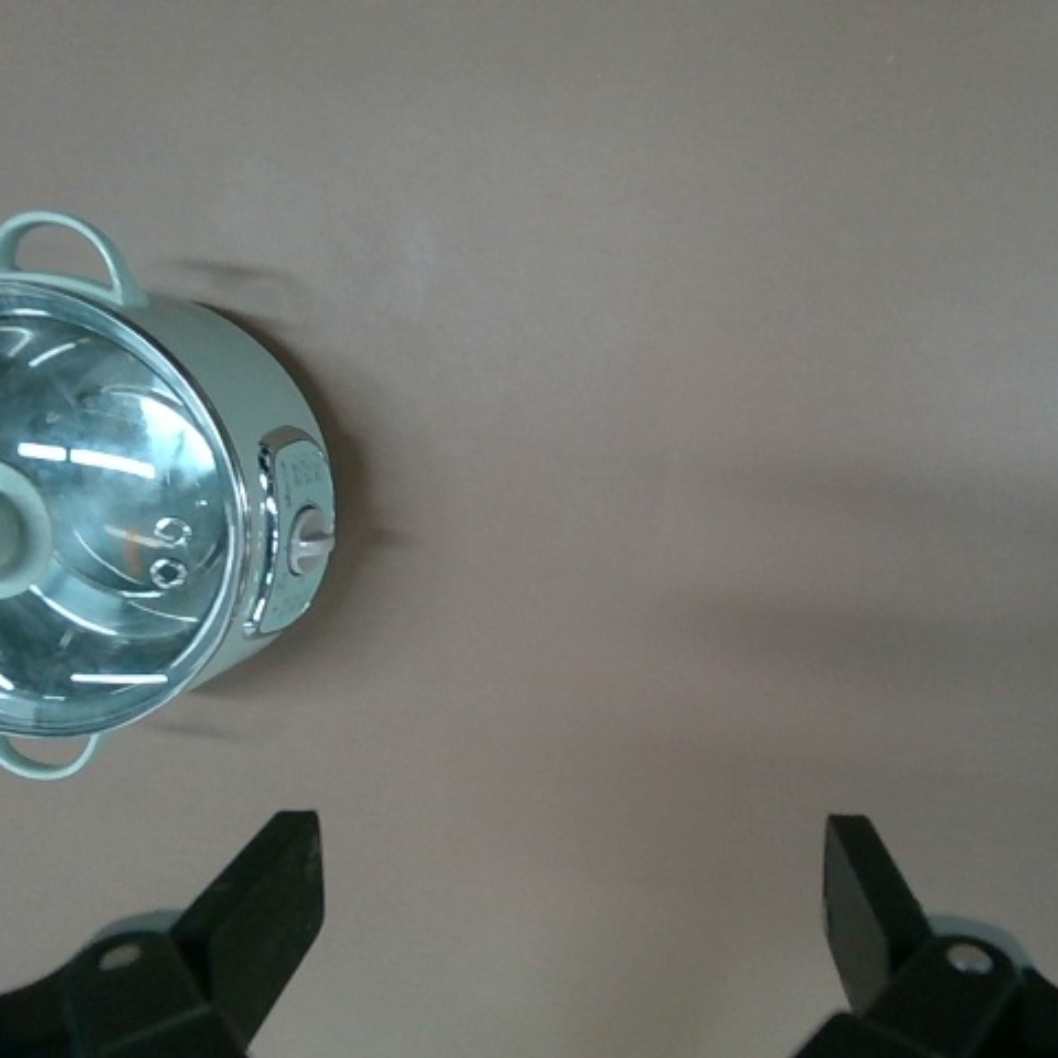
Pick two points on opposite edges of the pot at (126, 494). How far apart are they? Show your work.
Real size ≈ 24.7 cm
Edge pixels: (124, 261), (124, 724)
Apparent size = 724 − 261 = 463 px
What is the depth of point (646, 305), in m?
0.54
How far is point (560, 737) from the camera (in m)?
0.60
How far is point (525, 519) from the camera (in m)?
0.57
